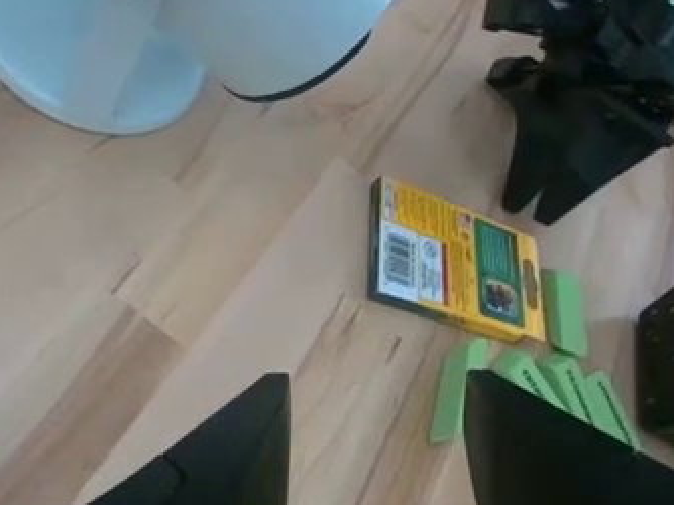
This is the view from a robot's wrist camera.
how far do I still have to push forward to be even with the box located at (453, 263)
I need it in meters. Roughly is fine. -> about 0.25 meters
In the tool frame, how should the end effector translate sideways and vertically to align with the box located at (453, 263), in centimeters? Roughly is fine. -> right: 6 centimeters; down: 6 centimeters
